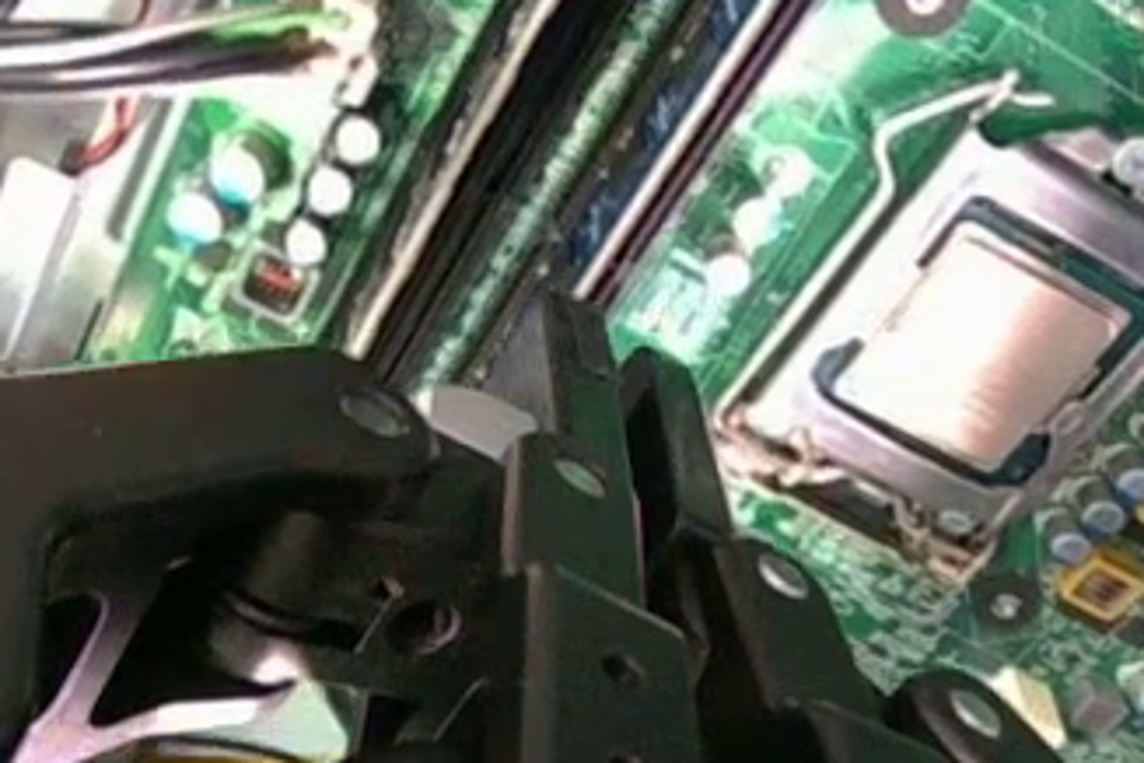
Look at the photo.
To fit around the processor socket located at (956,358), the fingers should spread 64 millimeters.
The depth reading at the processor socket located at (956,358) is 204 millimeters.
